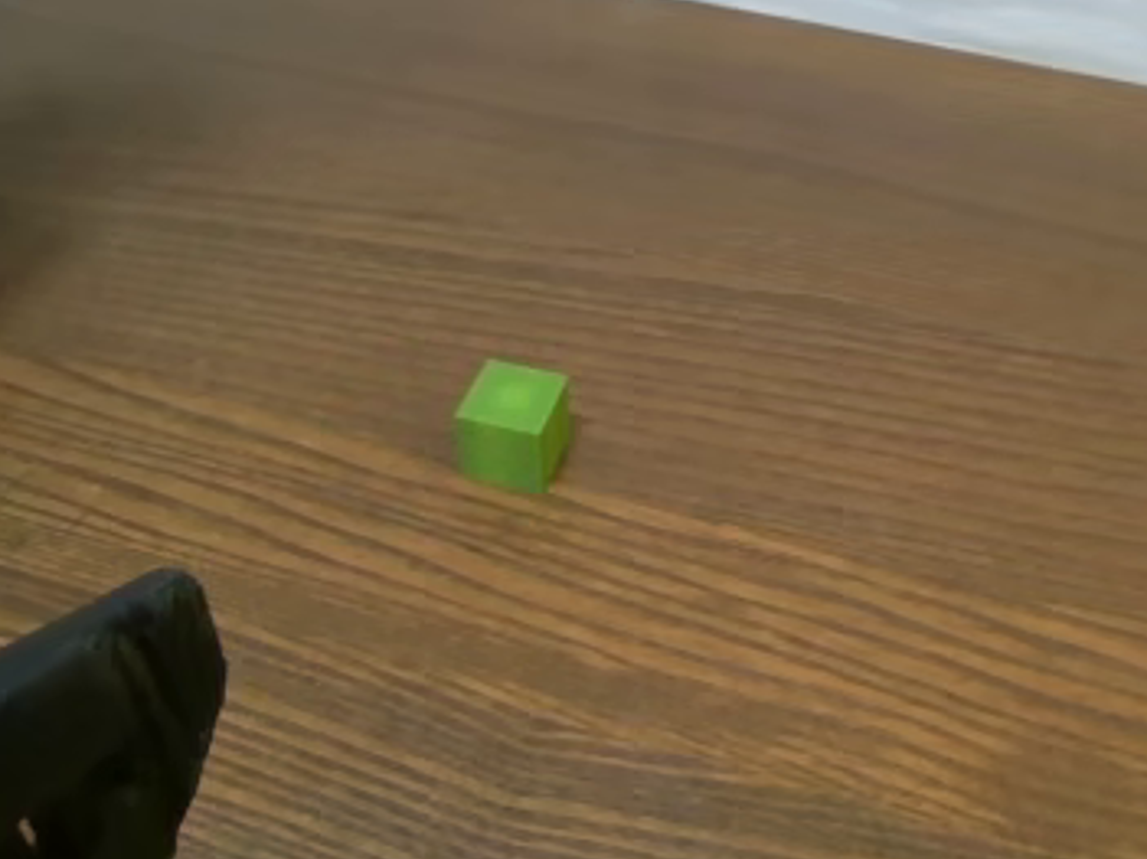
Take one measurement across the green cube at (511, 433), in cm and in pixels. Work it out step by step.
True size ≈ 3.7 cm
Edges: (500, 484), (528, 366)
Size in pixels = √((528 - 500)² + (484 - 366)²) = 121 px
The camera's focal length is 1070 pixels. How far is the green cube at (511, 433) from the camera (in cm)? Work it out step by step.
Depth = focal length · true size / size in pixels = 1070 · 3.7 / 121 = 32.7 cm
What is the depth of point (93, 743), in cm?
8.0
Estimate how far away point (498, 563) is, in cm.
30.3
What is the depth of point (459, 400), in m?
0.355
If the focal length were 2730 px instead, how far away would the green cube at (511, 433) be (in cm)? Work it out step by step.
Depth = focal length · true size / size in pixels = 2730 · 3.7 / 121 = 83.5 cm
